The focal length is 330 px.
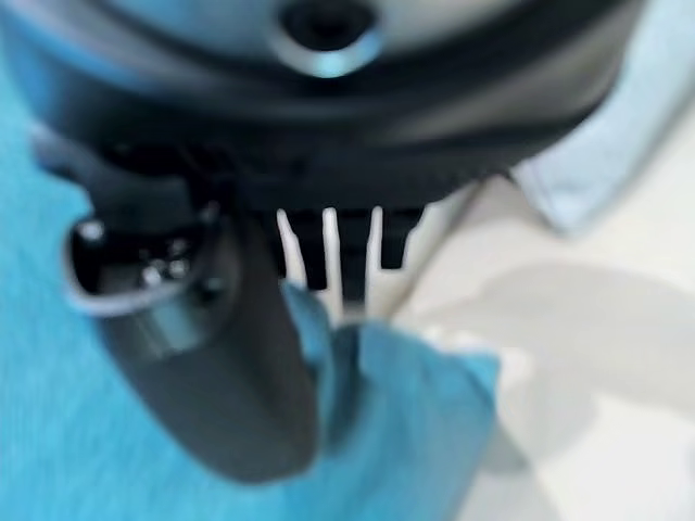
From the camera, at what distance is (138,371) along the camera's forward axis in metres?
0.065

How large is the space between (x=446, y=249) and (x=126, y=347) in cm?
32.7

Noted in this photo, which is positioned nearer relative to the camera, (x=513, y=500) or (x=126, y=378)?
(x=126, y=378)

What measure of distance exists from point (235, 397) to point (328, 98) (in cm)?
6.4

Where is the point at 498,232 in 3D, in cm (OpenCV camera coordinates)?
(14.6, -3.7, 31.5)

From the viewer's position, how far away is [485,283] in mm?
293

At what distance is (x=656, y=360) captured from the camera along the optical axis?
175 mm

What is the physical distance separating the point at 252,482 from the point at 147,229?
0.267 ft

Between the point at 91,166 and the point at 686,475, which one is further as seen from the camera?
the point at 686,475

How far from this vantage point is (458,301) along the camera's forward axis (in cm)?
30.4

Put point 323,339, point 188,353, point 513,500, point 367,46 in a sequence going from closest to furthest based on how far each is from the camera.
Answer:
point 367,46 → point 188,353 → point 323,339 → point 513,500

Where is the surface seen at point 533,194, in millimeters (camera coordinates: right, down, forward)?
(133, -55, 234)

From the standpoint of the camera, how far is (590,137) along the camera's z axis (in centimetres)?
20.7

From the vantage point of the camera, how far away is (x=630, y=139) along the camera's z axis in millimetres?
208

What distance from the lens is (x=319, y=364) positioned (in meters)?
0.111

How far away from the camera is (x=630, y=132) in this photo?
0.207 metres

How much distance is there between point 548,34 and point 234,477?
0.391 feet

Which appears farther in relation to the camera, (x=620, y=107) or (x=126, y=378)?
(x=620, y=107)

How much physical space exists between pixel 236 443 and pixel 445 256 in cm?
30.2

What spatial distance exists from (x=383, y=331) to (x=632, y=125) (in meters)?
0.215

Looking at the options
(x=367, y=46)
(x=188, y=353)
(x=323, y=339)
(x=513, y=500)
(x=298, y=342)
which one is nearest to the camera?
(x=367, y=46)

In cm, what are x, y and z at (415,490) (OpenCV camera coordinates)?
(3.2, 10.1, 15.2)

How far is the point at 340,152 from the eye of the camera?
5.5 centimetres
